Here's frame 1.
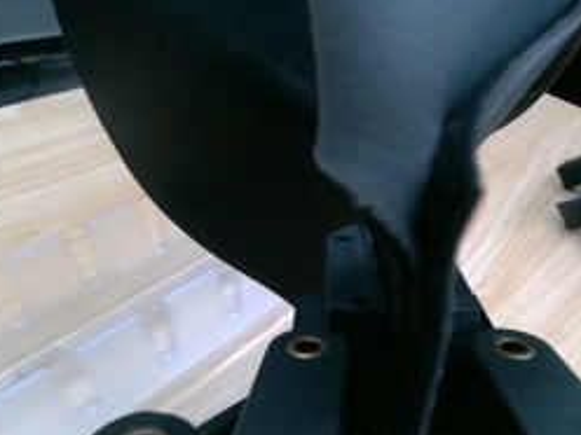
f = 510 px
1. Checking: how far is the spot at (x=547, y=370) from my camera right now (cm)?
Approx. 6.6 cm
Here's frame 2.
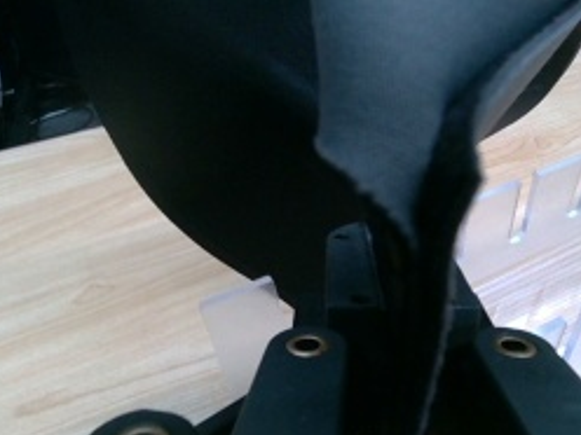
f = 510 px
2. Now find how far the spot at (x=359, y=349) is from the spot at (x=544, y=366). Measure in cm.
Approx. 2.8 cm
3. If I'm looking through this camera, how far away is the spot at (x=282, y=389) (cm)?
Approx. 6.5 cm
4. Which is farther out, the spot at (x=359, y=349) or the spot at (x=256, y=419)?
The spot at (x=359, y=349)
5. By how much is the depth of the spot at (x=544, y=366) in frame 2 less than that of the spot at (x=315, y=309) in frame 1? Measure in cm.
2.4 cm
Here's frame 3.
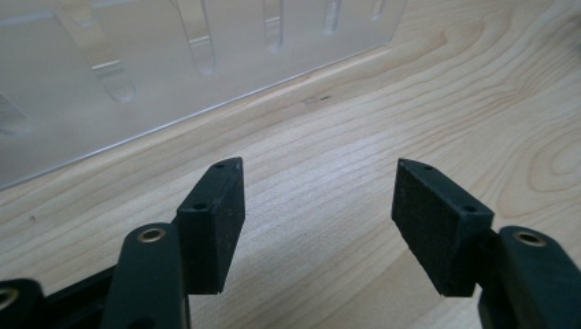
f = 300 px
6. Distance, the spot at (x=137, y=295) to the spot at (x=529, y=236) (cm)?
Approx. 8.1 cm
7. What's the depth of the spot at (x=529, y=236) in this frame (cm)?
Approx. 6.6 cm
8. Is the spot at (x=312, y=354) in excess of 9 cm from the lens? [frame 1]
No
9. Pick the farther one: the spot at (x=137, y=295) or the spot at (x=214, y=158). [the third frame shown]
The spot at (x=214, y=158)
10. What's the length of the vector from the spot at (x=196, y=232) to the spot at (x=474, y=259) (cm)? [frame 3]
Approx. 6.8 cm
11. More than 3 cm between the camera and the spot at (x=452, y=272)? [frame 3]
Yes
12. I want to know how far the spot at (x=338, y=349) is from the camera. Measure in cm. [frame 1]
Approx. 7.3 cm
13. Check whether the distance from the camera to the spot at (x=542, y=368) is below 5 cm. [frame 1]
No
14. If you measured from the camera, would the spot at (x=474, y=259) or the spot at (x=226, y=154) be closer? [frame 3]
The spot at (x=474, y=259)
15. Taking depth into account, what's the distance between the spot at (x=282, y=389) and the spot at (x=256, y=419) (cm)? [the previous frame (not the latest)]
Approx. 0.6 cm
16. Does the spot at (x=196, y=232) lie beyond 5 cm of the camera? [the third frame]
Yes
